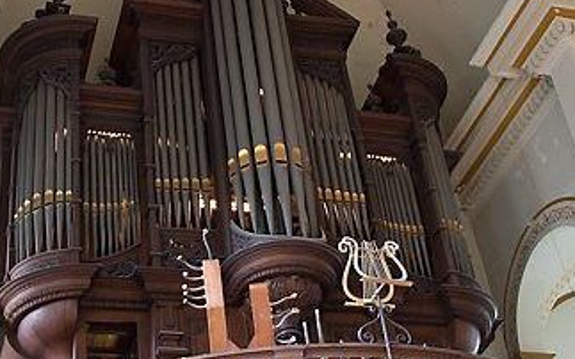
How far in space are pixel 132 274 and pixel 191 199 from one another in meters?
0.82

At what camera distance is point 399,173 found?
391 inches

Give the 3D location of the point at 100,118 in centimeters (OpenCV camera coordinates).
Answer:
(-145, -48, 930)

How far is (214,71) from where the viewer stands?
31.3 ft

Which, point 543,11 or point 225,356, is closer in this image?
point 225,356

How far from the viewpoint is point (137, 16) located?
32.5 ft

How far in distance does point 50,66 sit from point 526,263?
452 cm

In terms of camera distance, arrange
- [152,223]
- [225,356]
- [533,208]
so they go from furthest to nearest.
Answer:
[533,208] → [152,223] → [225,356]

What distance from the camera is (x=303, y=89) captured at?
385 inches

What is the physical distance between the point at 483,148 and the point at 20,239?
184 inches

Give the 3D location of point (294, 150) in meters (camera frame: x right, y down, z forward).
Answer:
(0.05, -0.21, 8.71)

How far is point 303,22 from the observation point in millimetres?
10264

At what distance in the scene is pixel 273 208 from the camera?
27.3 ft

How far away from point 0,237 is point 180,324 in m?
1.58

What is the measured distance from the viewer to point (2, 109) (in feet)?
31.0

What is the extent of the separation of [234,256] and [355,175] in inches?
63.2

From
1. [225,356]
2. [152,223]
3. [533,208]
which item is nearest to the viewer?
[225,356]

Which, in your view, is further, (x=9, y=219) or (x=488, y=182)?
(x=488, y=182)

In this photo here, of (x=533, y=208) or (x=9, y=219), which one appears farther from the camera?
(x=533, y=208)

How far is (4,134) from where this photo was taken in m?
9.41

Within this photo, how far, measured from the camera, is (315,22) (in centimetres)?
1031

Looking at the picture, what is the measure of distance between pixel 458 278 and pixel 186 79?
2.66m

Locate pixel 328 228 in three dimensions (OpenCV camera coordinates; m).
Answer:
(0.30, 0.35, 8.72)
